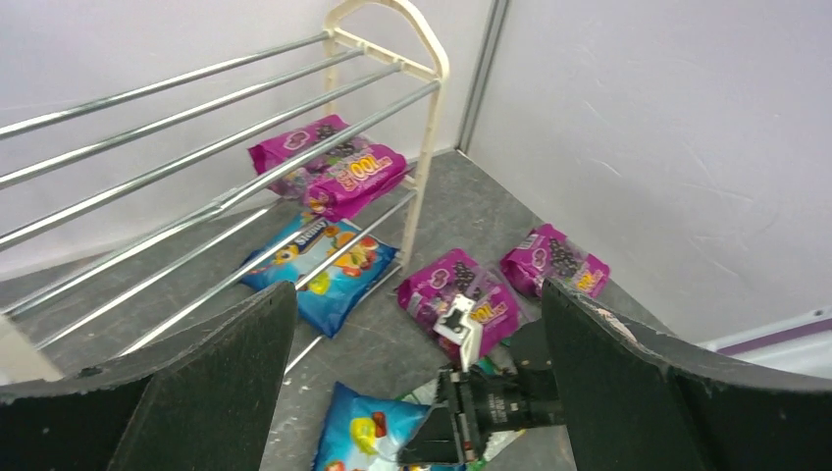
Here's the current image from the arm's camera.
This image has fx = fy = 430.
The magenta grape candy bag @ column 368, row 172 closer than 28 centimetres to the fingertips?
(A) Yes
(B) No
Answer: B
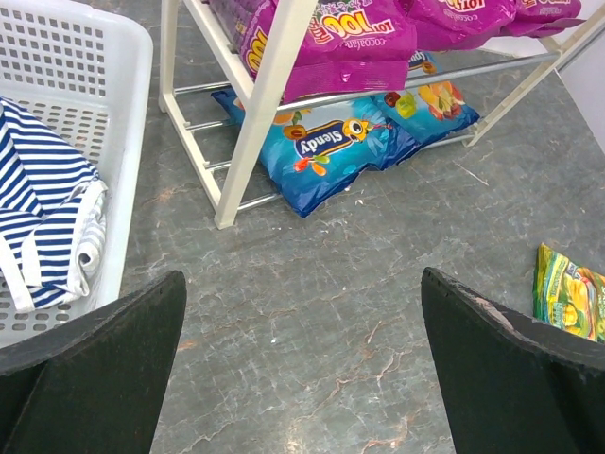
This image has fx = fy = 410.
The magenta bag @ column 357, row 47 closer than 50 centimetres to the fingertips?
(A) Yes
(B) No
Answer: A
